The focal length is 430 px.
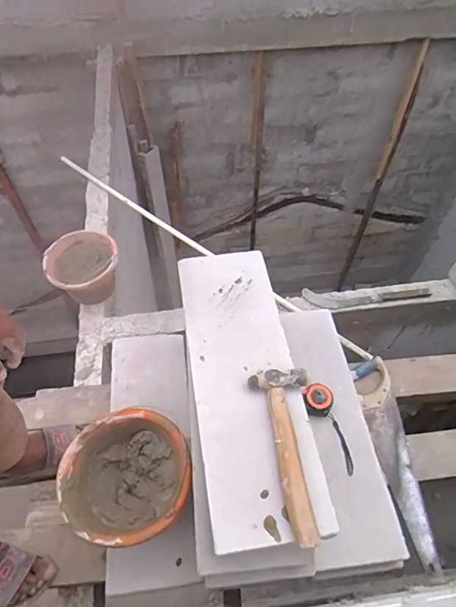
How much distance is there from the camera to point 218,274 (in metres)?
0.980

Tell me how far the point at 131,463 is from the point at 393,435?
0.690 meters

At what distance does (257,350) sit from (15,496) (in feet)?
2.441

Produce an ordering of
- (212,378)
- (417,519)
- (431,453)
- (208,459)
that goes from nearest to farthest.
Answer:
(208,459)
(212,378)
(417,519)
(431,453)

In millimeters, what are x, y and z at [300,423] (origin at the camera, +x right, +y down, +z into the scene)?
(131, 219, 789)

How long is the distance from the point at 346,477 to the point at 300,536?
32.4 cm

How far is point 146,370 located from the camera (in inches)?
46.75

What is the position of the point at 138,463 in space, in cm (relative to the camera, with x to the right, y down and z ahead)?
(-19.6, 35.0, 93.8)

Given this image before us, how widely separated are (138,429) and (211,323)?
296 mm

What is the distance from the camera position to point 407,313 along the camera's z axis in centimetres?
167.5

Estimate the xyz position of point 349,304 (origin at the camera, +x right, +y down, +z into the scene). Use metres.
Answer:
(0.450, 0.006, 1.601)

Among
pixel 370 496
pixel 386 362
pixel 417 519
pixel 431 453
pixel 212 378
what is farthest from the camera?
pixel 386 362

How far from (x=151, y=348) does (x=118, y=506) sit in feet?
1.459

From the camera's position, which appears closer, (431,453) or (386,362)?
(431,453)

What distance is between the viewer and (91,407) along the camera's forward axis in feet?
3.965

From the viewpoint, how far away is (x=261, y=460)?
29.23 inches

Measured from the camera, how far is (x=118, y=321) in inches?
59.50

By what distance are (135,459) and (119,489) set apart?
6.6 centimetres

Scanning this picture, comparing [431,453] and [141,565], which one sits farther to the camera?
[431,453]

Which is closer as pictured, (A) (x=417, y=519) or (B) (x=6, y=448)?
(B) (x=6, y=448)

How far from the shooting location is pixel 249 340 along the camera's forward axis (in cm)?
88.7

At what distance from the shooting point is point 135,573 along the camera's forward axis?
914 millimetres

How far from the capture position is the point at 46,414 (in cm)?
118.6
